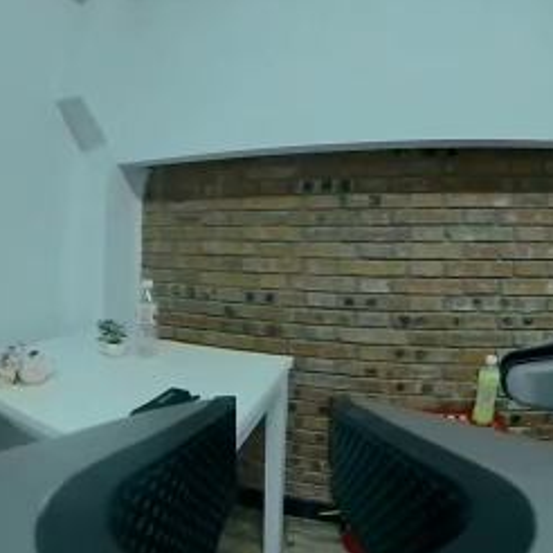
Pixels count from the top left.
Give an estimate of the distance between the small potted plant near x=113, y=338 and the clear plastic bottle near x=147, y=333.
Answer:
10.6 cm
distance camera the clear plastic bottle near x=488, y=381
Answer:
91.7 cm
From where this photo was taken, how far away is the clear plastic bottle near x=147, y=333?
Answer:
92.3 cm
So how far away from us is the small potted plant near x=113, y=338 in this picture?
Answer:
91.5 cm
